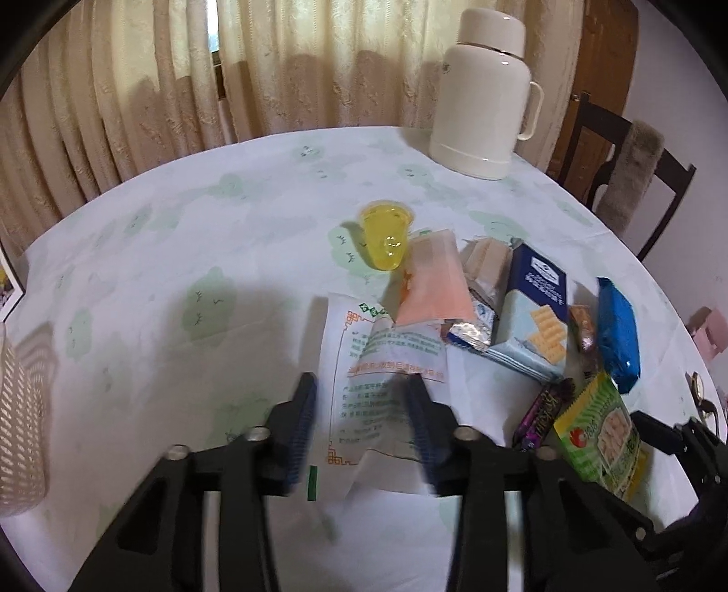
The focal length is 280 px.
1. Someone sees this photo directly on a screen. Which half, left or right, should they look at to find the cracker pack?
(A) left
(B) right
B
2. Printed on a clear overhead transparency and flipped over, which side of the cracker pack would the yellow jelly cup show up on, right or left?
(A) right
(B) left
A
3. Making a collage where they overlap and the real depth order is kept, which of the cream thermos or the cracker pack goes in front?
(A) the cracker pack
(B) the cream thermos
A
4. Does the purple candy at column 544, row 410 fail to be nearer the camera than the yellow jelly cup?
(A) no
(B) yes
A
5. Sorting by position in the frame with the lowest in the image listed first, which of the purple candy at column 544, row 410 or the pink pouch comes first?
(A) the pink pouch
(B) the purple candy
B
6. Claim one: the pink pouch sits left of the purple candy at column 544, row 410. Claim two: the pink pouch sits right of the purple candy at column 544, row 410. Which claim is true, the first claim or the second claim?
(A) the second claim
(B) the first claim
B
